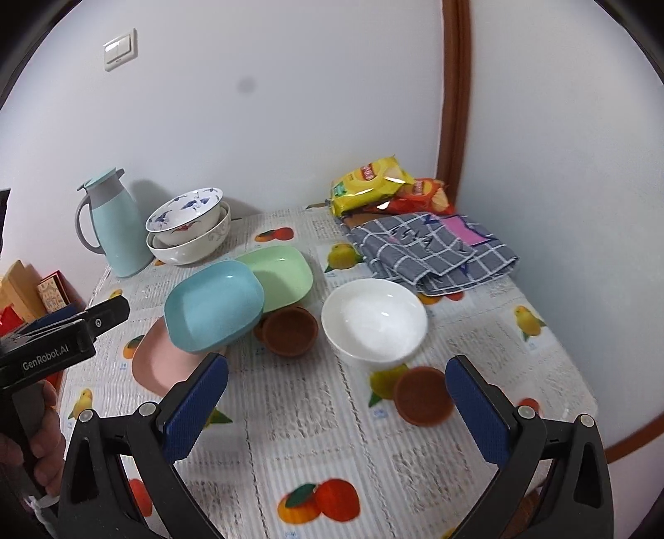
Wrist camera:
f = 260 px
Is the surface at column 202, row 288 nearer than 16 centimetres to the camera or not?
No.

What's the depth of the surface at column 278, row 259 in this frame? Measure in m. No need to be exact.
Approx. 0.45 metres.

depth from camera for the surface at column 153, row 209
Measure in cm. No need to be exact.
Approx. 50 centimetres.

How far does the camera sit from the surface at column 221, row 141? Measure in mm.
Approx. 469 millimetres.

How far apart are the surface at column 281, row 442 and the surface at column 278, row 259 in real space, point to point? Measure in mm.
Approx. 308 millimetres.

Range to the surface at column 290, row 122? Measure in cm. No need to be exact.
Approx. 49 centimetres.

